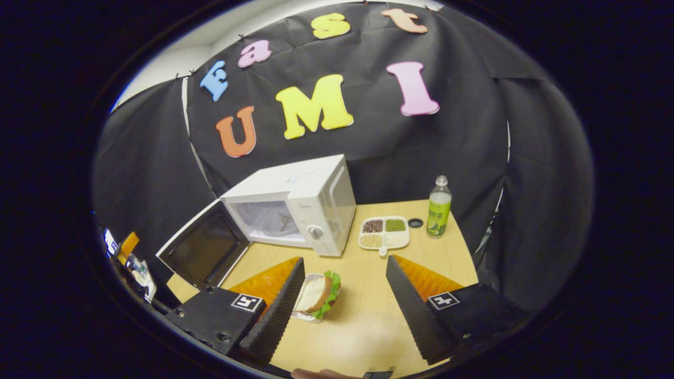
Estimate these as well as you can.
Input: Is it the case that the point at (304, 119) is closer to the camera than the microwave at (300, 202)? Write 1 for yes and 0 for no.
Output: 0
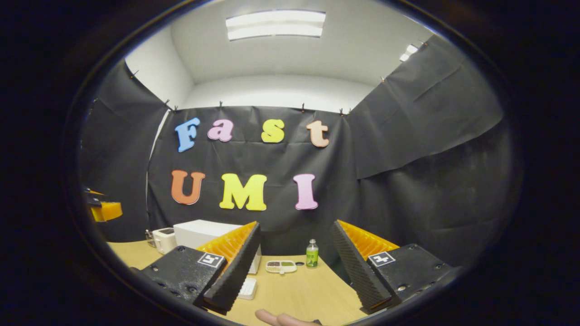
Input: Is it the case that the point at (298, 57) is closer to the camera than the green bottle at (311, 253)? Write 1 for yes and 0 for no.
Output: 0
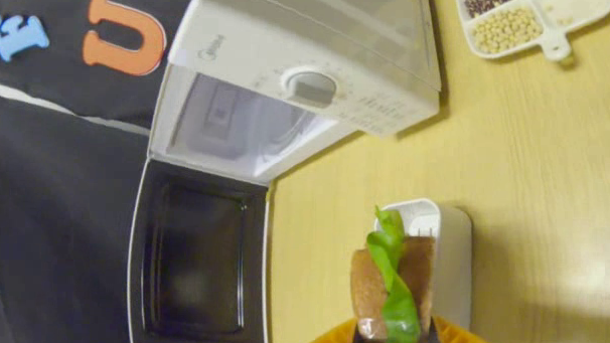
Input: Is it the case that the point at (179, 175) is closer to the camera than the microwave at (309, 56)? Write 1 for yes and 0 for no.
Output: 0
